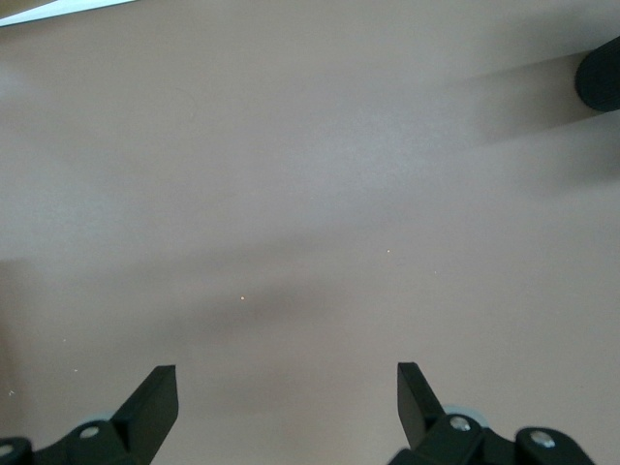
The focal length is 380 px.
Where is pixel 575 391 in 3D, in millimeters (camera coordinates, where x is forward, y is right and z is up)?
(610, 433, -259)

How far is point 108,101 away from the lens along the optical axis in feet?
1.905

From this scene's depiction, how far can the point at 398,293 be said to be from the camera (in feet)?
1.971

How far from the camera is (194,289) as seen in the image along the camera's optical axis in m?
0.610

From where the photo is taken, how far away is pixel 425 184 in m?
0.581

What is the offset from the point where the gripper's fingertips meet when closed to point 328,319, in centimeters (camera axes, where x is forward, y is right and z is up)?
(44.5, 3.8, -7.8)

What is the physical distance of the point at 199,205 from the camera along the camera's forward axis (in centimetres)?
59.5

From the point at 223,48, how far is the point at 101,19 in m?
0.193

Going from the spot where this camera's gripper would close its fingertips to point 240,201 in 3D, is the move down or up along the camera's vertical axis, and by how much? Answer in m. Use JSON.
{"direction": "up", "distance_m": 0.110}

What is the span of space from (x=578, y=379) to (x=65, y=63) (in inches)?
37.87

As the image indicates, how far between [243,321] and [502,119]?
0.514 meters

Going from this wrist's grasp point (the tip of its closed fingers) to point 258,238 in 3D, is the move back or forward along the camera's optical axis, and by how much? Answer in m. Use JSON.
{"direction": "forward", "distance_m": 0.434}

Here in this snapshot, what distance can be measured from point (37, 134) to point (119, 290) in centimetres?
27.9

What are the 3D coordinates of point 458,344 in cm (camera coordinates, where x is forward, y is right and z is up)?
(60.7, 23.8, -18.0)

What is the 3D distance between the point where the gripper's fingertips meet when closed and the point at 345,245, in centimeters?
43.8

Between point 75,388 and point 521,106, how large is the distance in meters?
0.860

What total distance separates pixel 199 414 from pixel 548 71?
2.562 feet

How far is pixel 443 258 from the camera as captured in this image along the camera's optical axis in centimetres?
59.3

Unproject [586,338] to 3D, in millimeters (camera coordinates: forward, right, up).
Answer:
(599, 443, -169)

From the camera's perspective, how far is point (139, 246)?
60.5 cm

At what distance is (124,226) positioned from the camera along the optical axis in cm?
60.2

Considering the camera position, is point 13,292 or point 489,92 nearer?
point 489,92

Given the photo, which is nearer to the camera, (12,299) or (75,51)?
(75,51)

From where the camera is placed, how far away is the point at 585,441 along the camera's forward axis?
0.619 metres
